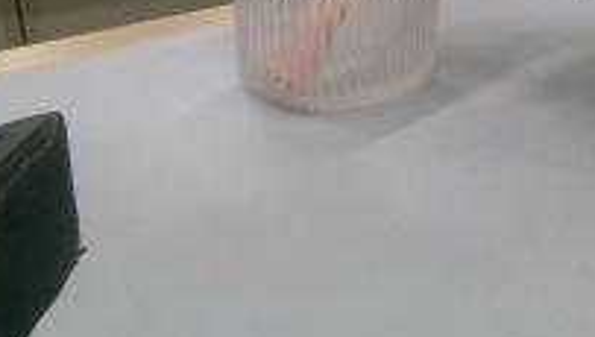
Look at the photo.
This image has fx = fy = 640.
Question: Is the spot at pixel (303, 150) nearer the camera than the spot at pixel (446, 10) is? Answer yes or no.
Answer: yes

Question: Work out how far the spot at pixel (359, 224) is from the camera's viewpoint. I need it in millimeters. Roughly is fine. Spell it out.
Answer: two hundred seventy-eight millimetres

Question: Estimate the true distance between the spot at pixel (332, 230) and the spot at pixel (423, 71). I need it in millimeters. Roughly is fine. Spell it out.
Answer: one hundred fifty-two millimetres

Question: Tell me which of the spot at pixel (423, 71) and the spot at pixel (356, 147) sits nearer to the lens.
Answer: the spot at pixel (356, 147)

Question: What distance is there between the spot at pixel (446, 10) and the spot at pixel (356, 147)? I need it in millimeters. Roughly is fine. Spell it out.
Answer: two hundred forty-five millimetres

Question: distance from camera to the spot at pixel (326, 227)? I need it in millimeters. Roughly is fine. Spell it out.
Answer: two hundred seventy-five millimetres

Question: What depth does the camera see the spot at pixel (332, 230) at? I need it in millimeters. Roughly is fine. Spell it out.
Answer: two hundred seventy-four millimetres

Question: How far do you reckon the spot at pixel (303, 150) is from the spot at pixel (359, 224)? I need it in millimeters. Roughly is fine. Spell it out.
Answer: sixty-five millimetres

